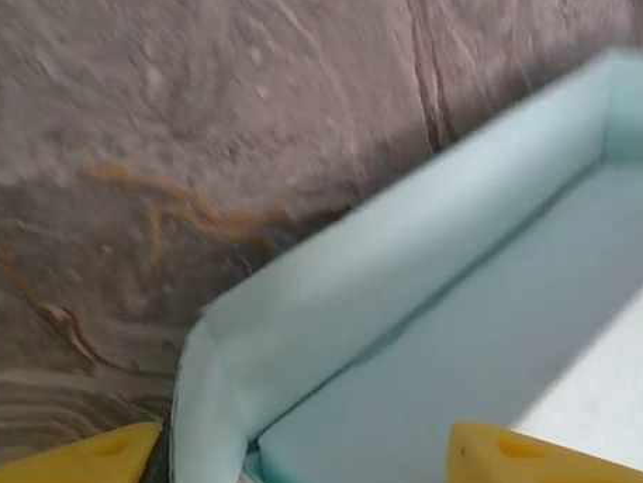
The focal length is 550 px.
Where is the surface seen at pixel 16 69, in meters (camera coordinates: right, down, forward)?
(-0.046, -0.026, 0.081)

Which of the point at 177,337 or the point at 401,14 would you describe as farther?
the point at 401,14

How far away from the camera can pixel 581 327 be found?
4.73 inches

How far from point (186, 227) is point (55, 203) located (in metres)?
0.023

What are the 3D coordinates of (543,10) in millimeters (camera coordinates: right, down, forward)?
(63, -65, 158)

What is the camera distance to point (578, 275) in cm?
13.4

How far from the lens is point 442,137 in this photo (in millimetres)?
141

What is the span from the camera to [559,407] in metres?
0.111

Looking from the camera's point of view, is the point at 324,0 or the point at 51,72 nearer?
the point at 51,72

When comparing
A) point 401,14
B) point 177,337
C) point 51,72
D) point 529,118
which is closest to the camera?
point 51,72

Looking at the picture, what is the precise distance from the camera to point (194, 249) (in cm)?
10.4

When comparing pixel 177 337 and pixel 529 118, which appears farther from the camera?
pixel 529 118

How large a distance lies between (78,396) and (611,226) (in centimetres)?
13.4

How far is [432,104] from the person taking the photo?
137 mm

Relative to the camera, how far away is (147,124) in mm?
95

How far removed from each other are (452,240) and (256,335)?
0.057 metres

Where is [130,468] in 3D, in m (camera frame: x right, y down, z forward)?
(-0.026, 0.030, 0.072)

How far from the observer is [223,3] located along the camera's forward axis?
9.9cm

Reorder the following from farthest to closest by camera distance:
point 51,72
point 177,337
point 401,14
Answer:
1. point 401,14
2. point 177,337
3. point 51,72

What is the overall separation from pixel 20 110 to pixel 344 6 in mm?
67

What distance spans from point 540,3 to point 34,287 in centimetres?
14.8

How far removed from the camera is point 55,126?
8.6 centimetres

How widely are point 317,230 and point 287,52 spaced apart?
3.7 centimetres
